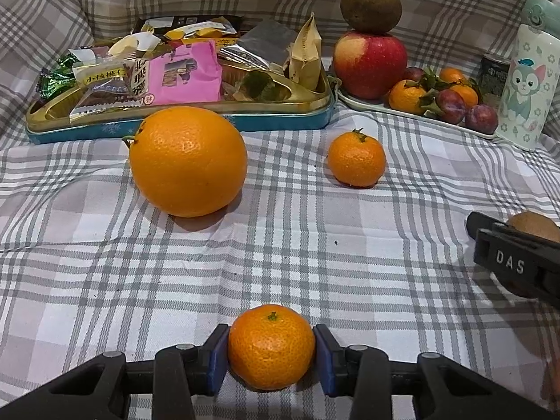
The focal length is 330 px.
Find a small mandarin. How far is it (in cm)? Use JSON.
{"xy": [270, 347], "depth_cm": 12.5}
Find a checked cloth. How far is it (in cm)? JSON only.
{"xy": [49, 277], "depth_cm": 17.3}
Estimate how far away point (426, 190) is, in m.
0.233
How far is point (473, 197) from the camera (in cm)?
23.6
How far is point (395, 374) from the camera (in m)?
0.093
